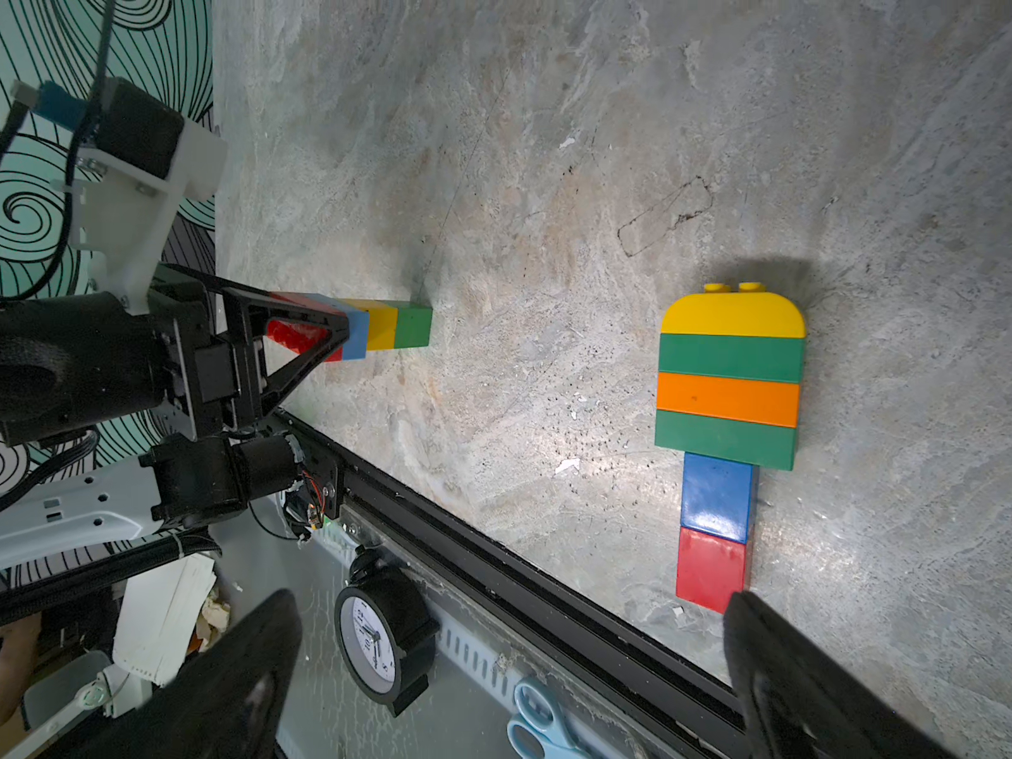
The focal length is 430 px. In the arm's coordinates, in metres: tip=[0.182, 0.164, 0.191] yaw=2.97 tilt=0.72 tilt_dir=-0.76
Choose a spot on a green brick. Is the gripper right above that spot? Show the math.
Green brick: pixel (737, 441)
Where the gripper would land: (689, 457)
Error right in the picture ≈ 0.021 m
Error up in the picture ≈ 0.012 m
Picture right, in the arm's axes = (cos(yaw), sin(yaw)) = (cos(2.97), sin(2.97)) = (-0.985, 0.171)
Picture up, in the arm's axes = (-sin(yaw), cos(yaw)) = (-0.171, -0.985)
Move = error right × picture right + error up × picture up = 0.021 × (-0.985, 0.171) + 0.012 × (-0.171, -0.985) = (-0.023, -0.008) m
Goal = tip + move = (0.182, 0.164) + (-0.023, -0.008) = (0.159, 0.156) m
Length of the move = √((-0.023)² + (-0.008)²) = 0.024 m
Lined up (within 0.02 m)? 0.024 ≥ 0.02, so no
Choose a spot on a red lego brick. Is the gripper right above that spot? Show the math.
Red lego brick: pixel (712, 560)
Where the gripper would land: (689, 457)
Error right in the picture ≈ 0.012 m
Error up in the picture ≈ -0.049 m
Picture right, in the arm's axes = (cos(yaw), sin(yaw)) = (cos(2.97), sin(2.97)) = (-0.985, 0.171)
Picture up, in the arm's axes = (-sin(yaw), cos(yaw)) = (-0.171, -0.985)
Move = error right × picture right + error up × picture up = 0.012 × (-0.985, 0.171) + (-0.049) × (-0.171, -0.985) = (-0.003, 0.050) m
Goal = tip + move = (0.182, 0.164) + (-0.003, 0.050) = (0.179, 0.214) m
Length of the move = √((-0.003)² + 0.050²) = 0.050 m
Lined up (within 0.02 m)? 0.050 ≥ 0.02, so no
